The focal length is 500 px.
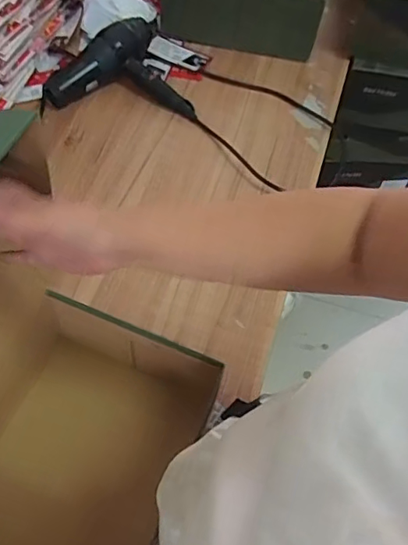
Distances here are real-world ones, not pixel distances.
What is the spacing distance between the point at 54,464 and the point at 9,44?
757mm

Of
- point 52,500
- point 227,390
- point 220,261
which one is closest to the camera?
point 220,261

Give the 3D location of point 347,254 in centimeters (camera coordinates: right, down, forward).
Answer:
(10.7, -1.0, 41.0)

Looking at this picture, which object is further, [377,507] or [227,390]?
[227,390]

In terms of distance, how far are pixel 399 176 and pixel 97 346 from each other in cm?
100.5

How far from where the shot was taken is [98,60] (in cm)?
101.3

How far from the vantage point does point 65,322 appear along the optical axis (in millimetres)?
680

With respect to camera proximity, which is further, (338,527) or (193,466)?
(193,466)

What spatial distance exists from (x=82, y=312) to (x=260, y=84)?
2.223 ft

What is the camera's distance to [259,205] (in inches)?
16.56

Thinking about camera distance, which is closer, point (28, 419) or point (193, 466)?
point (193, 466)

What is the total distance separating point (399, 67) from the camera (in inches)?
44.25

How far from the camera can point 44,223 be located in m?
0.398

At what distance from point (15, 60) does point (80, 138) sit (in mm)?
191

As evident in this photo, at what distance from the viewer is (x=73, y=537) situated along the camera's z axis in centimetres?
60.6

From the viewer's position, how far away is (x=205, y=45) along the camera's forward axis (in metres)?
1.139

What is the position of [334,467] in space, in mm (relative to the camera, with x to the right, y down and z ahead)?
(58, 90, 229)

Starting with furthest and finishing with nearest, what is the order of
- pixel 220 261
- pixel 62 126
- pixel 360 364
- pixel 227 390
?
pixel 62 126 > pixel 227 390 > pixel 220 261 > pixel 360 364

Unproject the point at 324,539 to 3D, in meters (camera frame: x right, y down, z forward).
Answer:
(0.051, 0.115, 0.211)

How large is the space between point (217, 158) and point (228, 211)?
1.908 ft

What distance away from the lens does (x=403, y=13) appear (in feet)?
3.474

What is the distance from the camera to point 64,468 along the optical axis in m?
0.638

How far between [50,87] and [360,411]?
3.130 ft
